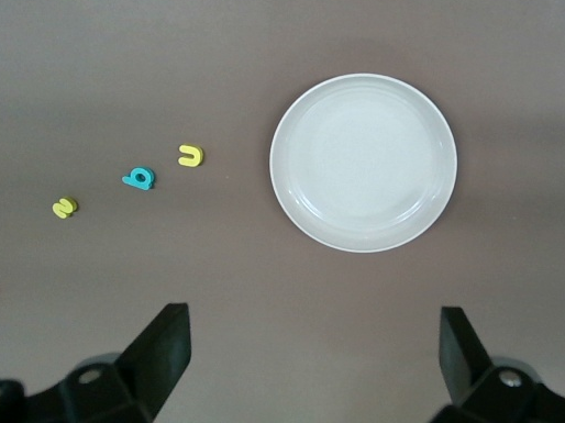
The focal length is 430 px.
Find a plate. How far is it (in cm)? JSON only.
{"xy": [364, 151], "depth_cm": 46.8}
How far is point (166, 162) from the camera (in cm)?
48.4
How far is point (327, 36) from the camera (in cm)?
44.0
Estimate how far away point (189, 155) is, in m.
0.480
